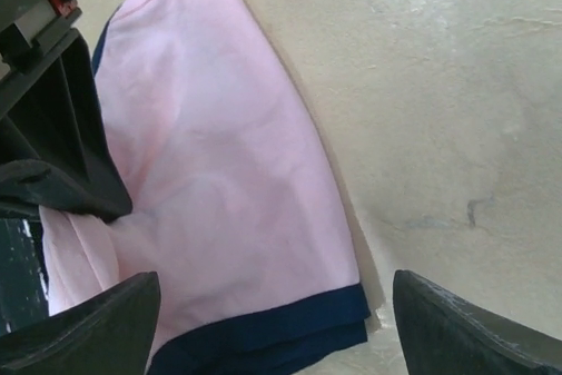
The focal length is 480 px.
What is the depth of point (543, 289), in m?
0.198
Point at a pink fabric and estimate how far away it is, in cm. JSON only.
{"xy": [236, 226], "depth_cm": 24.8}
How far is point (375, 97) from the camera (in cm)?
23.0
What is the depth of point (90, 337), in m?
0.092
